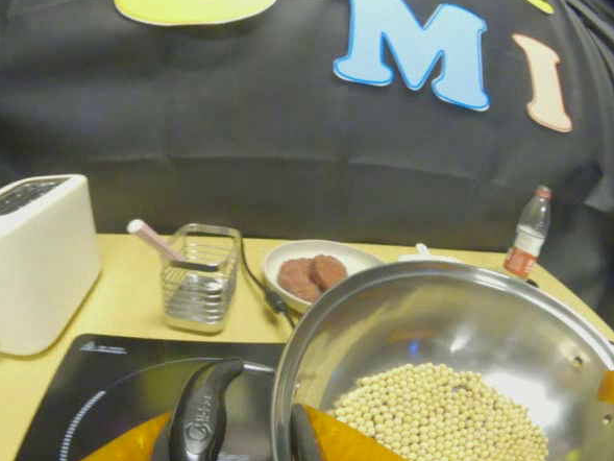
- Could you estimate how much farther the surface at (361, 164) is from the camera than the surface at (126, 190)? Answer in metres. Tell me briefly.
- 0.086 metres, approximately.
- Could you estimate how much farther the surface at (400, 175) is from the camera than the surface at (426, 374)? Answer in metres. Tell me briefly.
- 0.424 metres, approximately.
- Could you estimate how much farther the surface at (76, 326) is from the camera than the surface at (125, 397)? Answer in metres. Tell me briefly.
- 0.123 metres, approximately.
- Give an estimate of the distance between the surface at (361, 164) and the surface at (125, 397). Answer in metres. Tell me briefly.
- I'd say 0.575 metres.
